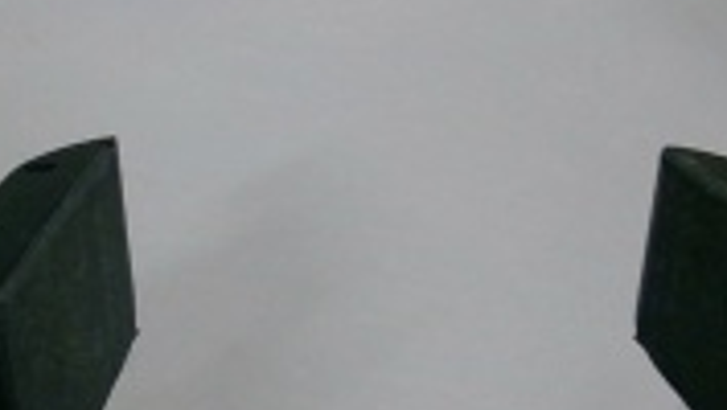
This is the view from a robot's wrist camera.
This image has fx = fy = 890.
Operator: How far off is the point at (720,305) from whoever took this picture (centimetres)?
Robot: 9.6 cm
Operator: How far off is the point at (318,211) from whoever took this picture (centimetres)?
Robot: 18.4 cm
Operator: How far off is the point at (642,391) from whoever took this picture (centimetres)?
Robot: 19.4 cm
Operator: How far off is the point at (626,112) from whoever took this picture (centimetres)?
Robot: 24.2 cm
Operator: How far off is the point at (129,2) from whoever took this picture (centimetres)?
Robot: 19.4 cm
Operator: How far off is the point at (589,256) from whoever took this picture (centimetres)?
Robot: 20.8 cm
